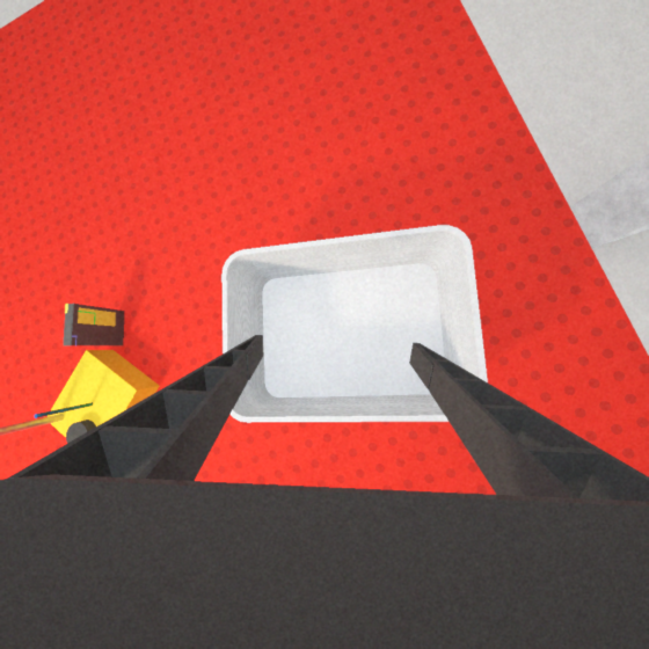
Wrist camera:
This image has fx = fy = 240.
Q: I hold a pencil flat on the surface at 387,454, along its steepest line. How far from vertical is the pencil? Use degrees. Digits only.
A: 90
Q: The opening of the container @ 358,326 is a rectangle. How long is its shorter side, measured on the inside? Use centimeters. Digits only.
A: 14.9
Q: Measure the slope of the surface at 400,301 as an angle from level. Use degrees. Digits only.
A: 0
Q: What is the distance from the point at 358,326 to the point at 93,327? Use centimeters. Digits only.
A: 33.2
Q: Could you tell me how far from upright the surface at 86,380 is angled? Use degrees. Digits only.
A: 90
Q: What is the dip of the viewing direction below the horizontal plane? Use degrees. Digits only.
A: 79
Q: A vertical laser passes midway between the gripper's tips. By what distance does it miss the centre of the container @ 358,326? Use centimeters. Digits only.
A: 1.9
